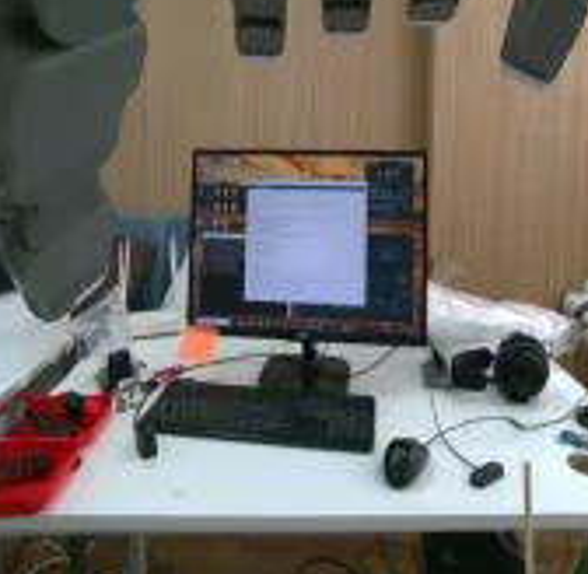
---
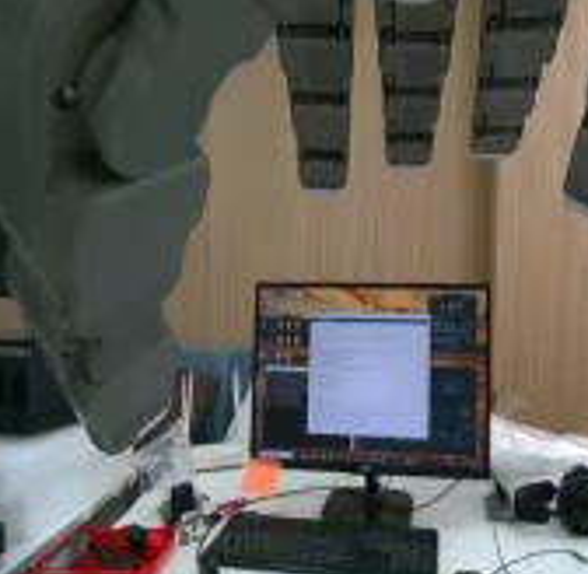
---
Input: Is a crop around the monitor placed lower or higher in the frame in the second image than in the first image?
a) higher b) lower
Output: b)
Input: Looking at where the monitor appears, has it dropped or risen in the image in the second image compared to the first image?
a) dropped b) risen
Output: a)
